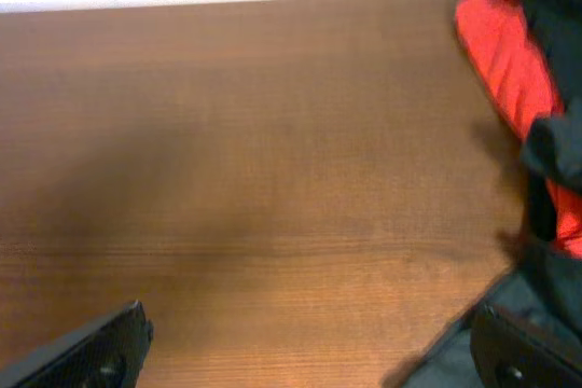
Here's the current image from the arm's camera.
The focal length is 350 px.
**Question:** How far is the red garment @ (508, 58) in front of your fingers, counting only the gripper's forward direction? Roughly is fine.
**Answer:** 35 cm

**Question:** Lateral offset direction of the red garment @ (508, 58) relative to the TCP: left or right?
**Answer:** Right

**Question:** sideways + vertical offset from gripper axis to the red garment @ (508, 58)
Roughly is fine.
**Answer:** Right by 22 cm and up by 5 cm

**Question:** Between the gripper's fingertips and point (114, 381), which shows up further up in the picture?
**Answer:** The gripper's fingertips

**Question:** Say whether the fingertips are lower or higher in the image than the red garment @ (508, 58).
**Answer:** Lower

